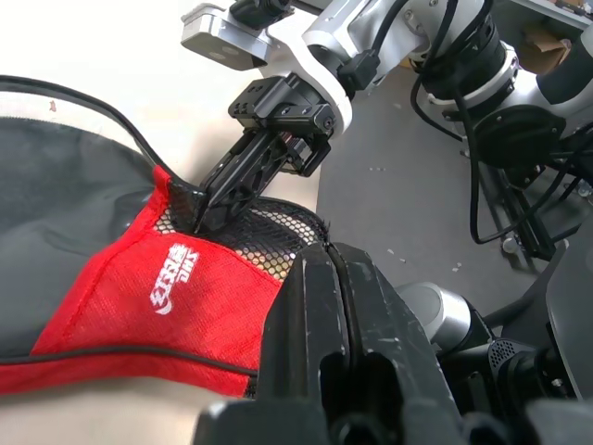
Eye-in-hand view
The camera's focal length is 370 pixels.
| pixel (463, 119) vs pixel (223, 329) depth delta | 10.4 centimeters |
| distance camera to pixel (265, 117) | 20.4 centimeters |
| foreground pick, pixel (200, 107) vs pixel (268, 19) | pixel (268, 19) |
